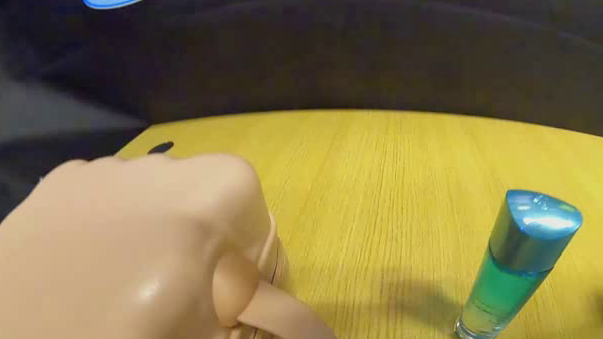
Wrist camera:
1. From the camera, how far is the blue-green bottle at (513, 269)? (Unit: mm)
That's 128 millimetres.
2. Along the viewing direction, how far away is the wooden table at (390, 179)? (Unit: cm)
The camera is 38.1 centimetres from the wooden table at (390, 179).
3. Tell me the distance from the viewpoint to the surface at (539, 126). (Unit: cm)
48.5 centimetres.
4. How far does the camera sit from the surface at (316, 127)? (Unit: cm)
Depth: 53.5 centimetres.
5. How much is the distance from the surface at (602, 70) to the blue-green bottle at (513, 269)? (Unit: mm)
~537 millimetres
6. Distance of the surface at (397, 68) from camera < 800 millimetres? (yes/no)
Yes
